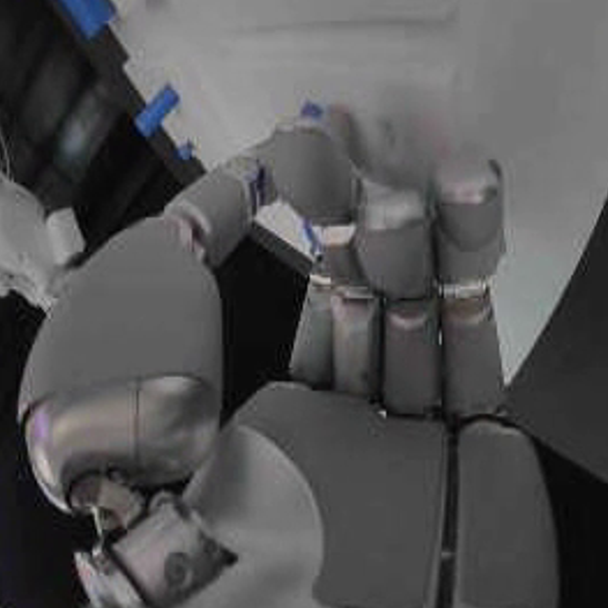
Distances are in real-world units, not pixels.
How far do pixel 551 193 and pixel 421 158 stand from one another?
0.050 m

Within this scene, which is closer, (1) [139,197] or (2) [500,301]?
(2) [500,301]

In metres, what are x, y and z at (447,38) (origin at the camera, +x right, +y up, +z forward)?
(0.044, 0.060, 0.073)

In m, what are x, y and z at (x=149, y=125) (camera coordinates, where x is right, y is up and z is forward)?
(-0.119, 0.104, 0.204)

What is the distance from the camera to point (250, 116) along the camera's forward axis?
177 millimetres

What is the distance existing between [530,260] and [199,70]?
8.40 inches

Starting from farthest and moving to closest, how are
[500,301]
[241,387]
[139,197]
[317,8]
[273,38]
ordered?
[139,197], [241,387], [500,301], [273,38], [317,8]

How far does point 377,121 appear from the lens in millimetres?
107

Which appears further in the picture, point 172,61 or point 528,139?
point 172,61

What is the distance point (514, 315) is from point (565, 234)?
7.3 centimetres

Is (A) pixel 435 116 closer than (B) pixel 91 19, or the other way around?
(A) pixel 435 116

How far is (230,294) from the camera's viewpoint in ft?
2.890

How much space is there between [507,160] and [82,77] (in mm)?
1284

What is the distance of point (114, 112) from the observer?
101.3cm

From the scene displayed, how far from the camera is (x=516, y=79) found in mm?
70

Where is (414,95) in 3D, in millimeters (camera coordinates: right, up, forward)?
(37, 52, 88)

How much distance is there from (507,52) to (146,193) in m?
1.532

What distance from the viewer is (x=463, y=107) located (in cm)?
8.9

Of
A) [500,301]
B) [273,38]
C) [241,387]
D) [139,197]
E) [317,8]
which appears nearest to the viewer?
[317,8]

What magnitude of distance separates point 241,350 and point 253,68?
0.714 m

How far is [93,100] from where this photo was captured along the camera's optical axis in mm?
914

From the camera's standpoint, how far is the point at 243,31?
0.121 meters

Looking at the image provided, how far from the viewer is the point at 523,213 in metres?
0.106
